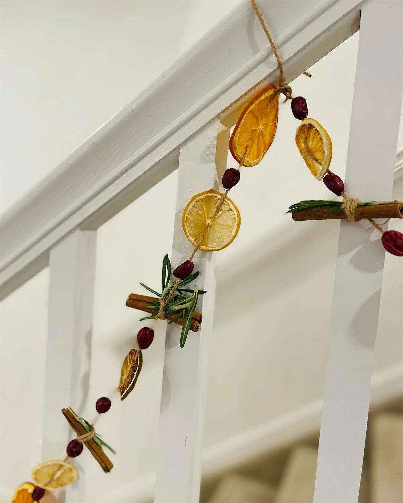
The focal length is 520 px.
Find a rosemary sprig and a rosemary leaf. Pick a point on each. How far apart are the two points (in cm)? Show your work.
Rosemary sprig: at (177, 298), depth ≈ 50.3 cm
Rosemary leaf: at (188, 319), depth ≈ 48.2 cm
Difference in the image plane ≈ 2.0 cm
Depth difference = 50.3 - 48.2 = 2.1 cm
Total distance = sqrt(difference in the image plane^2 + depth difference^2) = sqrt(2.0^2 + 2.1^2) = 2.9 cm
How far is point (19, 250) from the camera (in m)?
0.578
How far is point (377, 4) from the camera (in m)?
0.451
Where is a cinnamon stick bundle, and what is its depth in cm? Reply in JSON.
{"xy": [149, 300], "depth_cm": 51.2}
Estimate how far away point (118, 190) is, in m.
0.531
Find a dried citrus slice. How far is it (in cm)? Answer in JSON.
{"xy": [256, 126], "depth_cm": 48.7}
